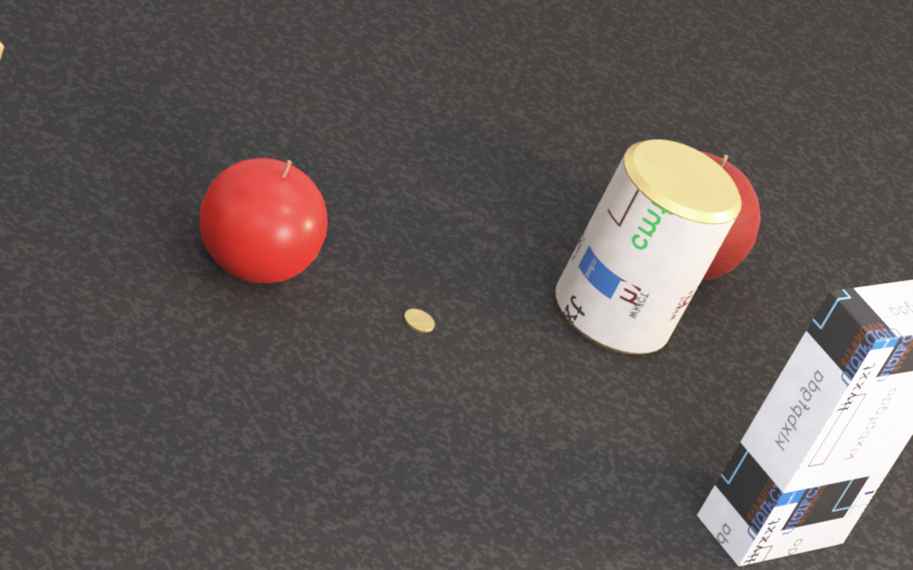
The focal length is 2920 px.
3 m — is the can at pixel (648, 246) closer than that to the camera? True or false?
true
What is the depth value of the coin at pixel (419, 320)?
1.66 m
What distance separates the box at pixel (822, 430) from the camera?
1.55 m
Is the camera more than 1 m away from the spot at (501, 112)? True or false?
true
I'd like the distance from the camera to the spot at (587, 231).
1.71 m
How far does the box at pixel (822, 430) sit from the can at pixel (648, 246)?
0.18 m
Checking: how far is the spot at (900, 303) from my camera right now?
1.55 m
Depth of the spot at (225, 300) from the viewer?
1.61 m
